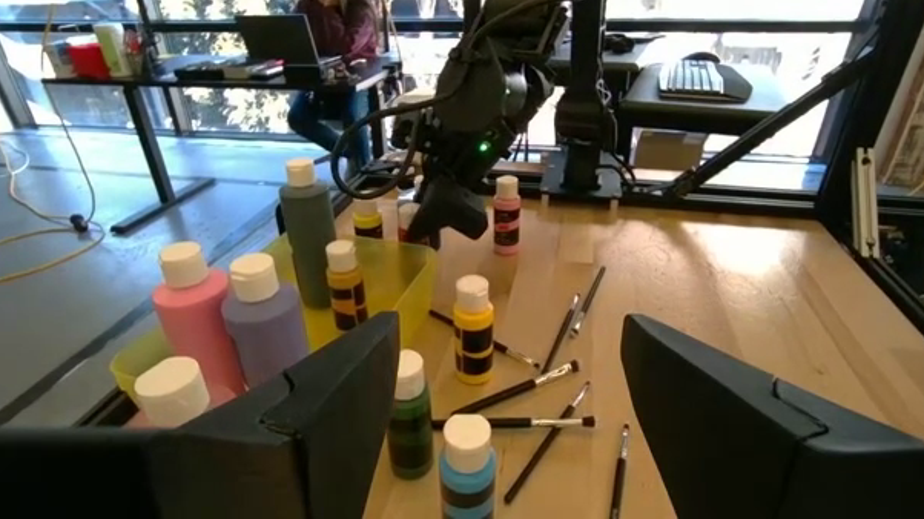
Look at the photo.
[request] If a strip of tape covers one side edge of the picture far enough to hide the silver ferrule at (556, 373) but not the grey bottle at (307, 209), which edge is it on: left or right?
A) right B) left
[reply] A
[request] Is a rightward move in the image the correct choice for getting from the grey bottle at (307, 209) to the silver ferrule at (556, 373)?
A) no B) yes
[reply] B
